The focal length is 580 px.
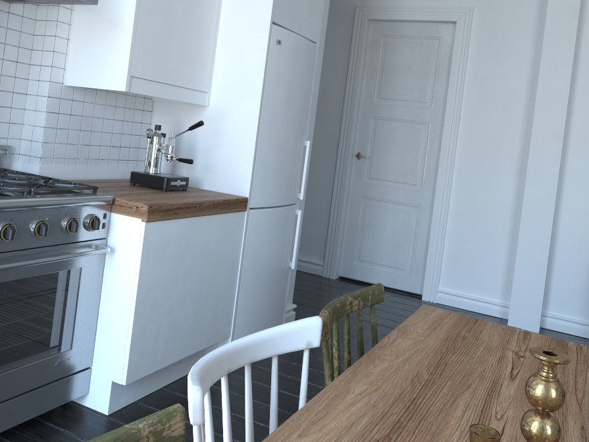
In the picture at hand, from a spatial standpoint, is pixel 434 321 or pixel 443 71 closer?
pixel 434 321

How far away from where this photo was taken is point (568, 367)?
1572 mm

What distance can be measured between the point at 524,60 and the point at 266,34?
98.8 inches

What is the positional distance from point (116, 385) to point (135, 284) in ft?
1.44

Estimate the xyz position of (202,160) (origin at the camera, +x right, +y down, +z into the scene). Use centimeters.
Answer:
(-50, -33, 317)

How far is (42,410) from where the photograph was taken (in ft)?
7.69

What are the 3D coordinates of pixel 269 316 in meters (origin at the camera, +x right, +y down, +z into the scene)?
(-0.14, 0.55, 3.47)

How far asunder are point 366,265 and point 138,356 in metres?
3.04

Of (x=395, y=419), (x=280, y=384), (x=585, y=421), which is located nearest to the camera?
(x=395, y=419)

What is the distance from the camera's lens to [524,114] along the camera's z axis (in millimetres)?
4497

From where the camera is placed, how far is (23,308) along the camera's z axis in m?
2.16

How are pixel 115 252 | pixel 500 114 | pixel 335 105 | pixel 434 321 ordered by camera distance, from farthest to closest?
pixel 335 105 → pixel 500 114 → pixel 115 252 → pixel 434 321

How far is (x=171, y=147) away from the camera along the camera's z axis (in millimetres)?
2926

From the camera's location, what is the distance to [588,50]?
4.25m

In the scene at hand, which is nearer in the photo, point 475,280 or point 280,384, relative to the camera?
point 280,384

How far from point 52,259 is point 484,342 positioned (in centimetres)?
150

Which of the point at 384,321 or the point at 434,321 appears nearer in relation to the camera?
the point at 434,321

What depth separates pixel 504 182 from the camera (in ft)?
15.1

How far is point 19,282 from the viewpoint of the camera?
2122 millimetres

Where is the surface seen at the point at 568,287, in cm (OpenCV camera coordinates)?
(209, 50, 448)

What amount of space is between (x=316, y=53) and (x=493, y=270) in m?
2.39

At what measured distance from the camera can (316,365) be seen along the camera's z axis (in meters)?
3.29

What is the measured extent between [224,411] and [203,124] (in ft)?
6.31
